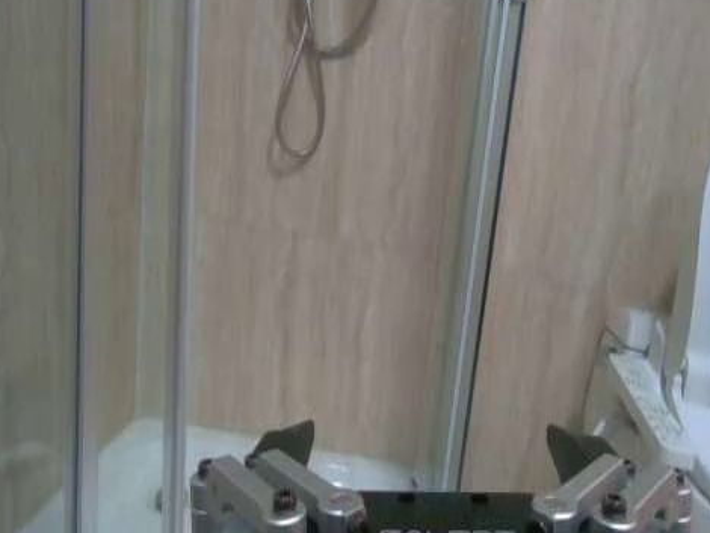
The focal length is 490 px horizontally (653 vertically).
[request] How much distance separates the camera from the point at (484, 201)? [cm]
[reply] 87.5 cm.
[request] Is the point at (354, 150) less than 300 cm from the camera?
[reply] Yes.
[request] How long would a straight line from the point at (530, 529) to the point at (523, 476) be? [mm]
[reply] 1292 mm.
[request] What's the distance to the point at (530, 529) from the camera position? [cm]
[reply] 14.0 cm.
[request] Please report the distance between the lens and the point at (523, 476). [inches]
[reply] 51.5 in.
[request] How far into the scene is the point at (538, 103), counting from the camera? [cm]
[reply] 121.1 cm.
